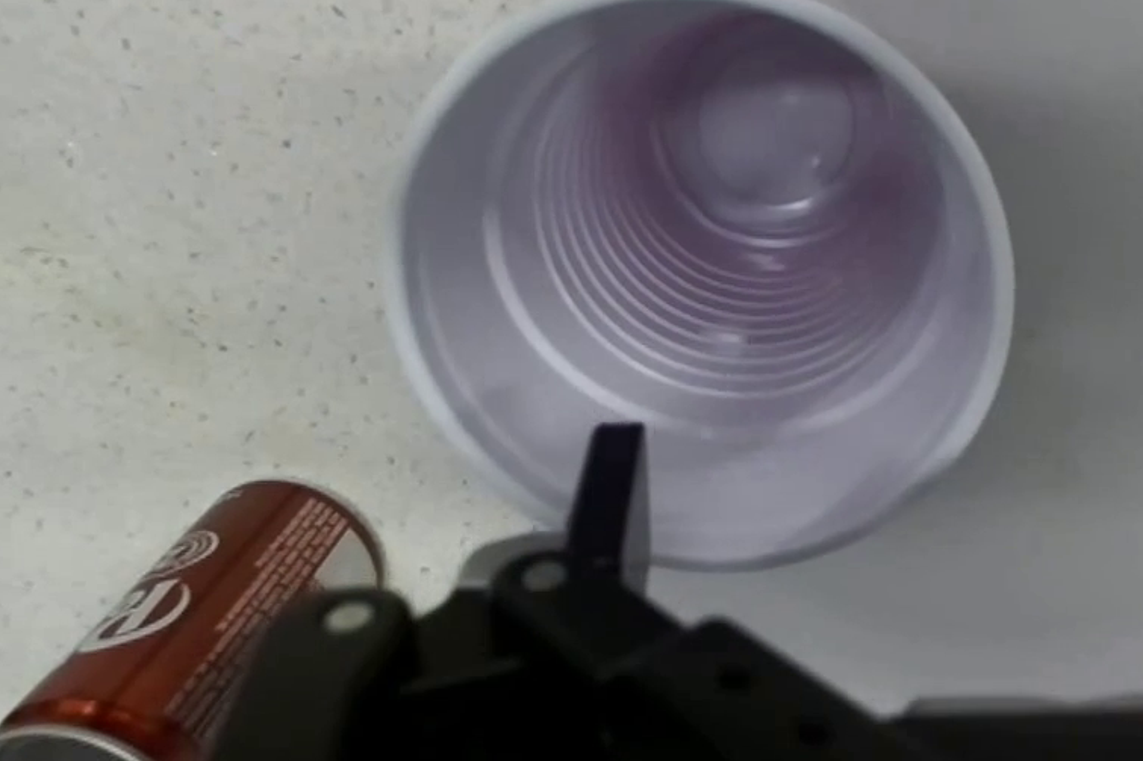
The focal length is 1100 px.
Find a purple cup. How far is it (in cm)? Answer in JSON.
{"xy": [697, 253], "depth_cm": 26.8}
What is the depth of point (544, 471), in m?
0.186
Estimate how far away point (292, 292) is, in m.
0.306
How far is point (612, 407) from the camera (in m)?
0.209
